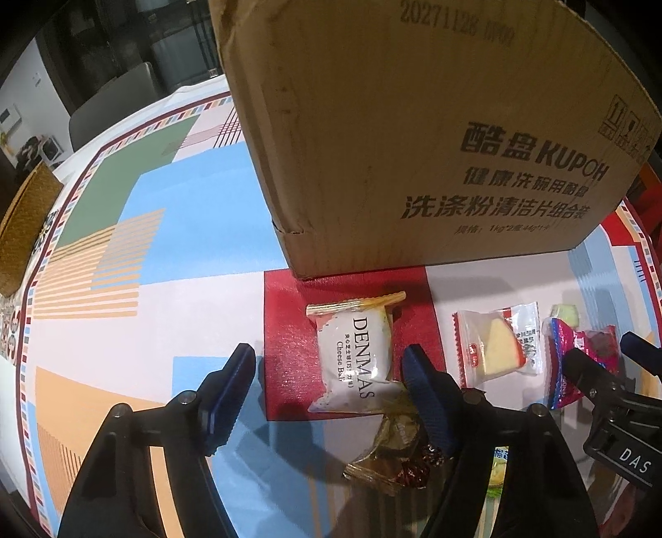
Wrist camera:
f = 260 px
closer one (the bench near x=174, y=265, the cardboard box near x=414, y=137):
the cardboard box
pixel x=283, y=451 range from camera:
106 mm
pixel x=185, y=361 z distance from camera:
128 mm
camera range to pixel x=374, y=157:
70 mm
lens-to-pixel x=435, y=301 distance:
136 mm
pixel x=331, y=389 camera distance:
99 mm
